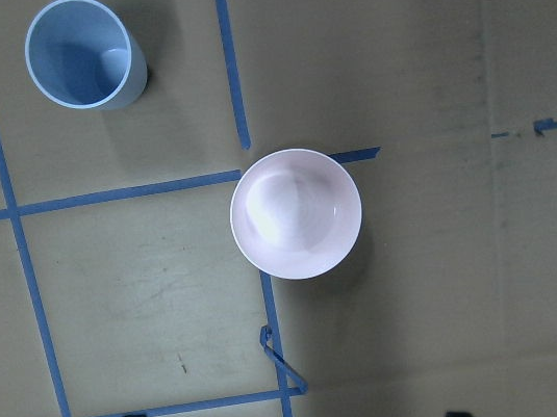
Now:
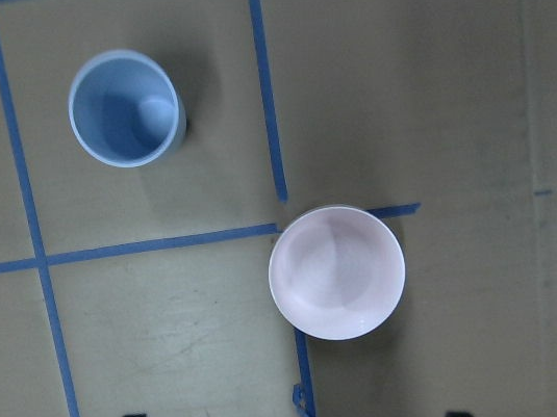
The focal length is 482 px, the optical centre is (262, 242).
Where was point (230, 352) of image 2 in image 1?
[199, 296]
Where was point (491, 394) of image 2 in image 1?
[452, 333]
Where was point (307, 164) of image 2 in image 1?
[268, 111]
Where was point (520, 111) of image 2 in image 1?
[475, 54]
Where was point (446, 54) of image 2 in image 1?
out of view
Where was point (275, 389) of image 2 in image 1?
[243, 332]
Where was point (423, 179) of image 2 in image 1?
[381, 123]
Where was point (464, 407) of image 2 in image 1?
[426, 346]
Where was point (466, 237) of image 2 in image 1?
[425, 180]
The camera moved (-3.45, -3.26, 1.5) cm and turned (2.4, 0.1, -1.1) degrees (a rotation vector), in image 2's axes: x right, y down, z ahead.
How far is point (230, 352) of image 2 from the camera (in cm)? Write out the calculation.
Same point in image 1: (199, 296)
Lens distortion: small
Without the rotation = (199, 296) rotated by (-2.4, -0.1, 1.1) degrees = (197, 315)
Shift in y = 315 - 352 = -37 px
Pixels from centre = 315 - 242 = 73 px
Depth = (focal length × move down - pixels from centre × move ahead) / shift = (482 × (-3.26) - 73 × 1.5) / (-37) = (-1571.32 - 109.5) / (-37) = -1680.82 / (-37) = 45.4 cm
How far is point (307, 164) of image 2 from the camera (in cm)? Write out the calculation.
Same point in image 1: (268, 111)
Lens distortion: small
Without the rotation = (268, 111) rotated by (-2.4, -0.1, 1.1) degrees = (269, 133)
Shift in x = 269 - 307 = -38 px
Pixels from centre = 269 - 262 = 7 px
Depth = (focal length × move right - pixels from centre × move ahead) / shift = (482 × (-3.45) - 7 × 1.5) / (-38) = (-1662.9 - 10.5) / (-38) = -1673.4 / (-38) = 44.0 cm
